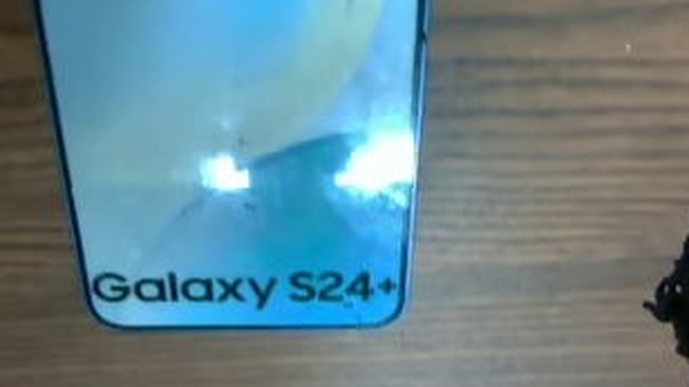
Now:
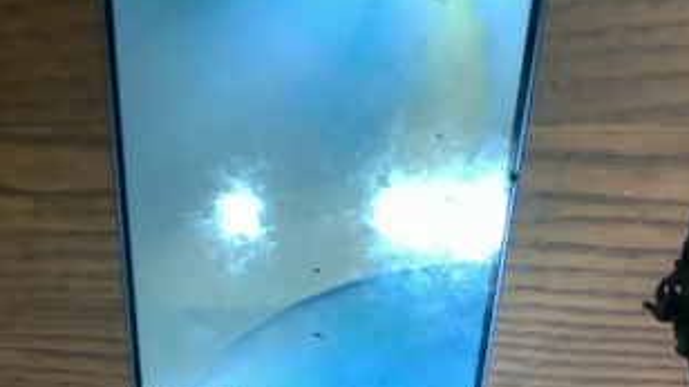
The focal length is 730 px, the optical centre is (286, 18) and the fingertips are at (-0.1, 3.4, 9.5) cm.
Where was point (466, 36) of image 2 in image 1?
out of view
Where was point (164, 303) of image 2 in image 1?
[102, 185]
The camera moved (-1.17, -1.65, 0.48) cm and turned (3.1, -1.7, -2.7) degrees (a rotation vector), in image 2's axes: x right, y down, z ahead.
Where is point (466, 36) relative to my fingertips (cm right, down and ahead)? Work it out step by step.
Match in image 1: out of view, so can't triangulate
Estimated depth ≈ 12.3 cm
Right of the camera = (x - centre x) × depth / focal length = (466 - 286) × 12.3 / 730 = 3.0 cm
Down from the camera = (y - centre y) × depth / focal length = (36 - 18) × 12.3 / 730 = 0.3 cm
From the fingertips = (right, down, depth) - fingertips = (3.0, 0.3, 12.3) - (-0.1, 3.4, 9.5) = (3.1, -3.1, 2.8) cm
Between the fingers? no
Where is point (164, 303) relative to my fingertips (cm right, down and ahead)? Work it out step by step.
Match in image 1: (102, 185)
Lens distortion: small
With the camera's turn undone = (102, 185) rotated by (-3.1, 1.7, 2.7) degrees = (114, 217)
Parallax in y = 217 - 303 = -86 px
Pixels from centre = 217 - 18 = 199 px
Depth = (focal length × move down - pixels from centre × move ahead) / parallax = (730 × (-1.65) - 199 × 0.48) / (-86) = (-1204.5 - 95.52) / (-86) = -1300.02 / (-86) = 15.1 cm
Right of the camera = (x - centre x) × depth / focal length = (164 - 286) × 15.1 / 730 = -2.5 cm
Down from the camera = (y - centre y) × depth / focal length = (303 - 18) × 15.1 / 730 = 5.9 cm
From the fingertips = (right, down, depth) - fingertips = (-2.5, 5.9, 15.1) - (-0.1, 3.4, 9.5) = (-2.4, 2.5, 5.6) cm
Between the fingers? no
